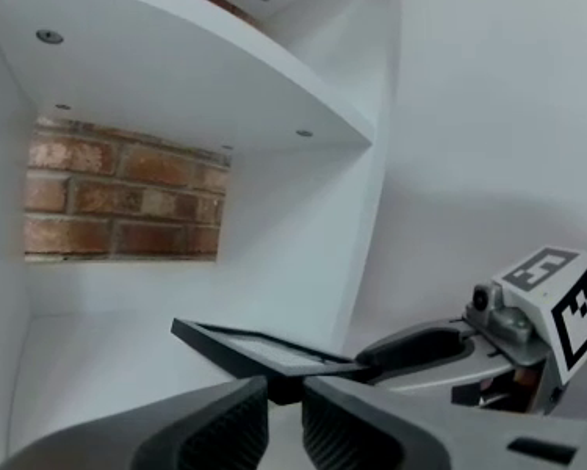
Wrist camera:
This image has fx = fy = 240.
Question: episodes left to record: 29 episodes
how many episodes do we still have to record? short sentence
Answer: There are 29 episodes left to record.

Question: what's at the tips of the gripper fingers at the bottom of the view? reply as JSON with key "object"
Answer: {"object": "flat rectangular thing with a black rim"}

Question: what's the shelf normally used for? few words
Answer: storing or displaying things

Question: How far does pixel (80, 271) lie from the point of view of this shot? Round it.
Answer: Close to 22 cm.

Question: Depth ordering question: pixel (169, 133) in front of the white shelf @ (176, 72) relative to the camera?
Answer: nope

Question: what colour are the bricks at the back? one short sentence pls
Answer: The bricks are reddish brown.

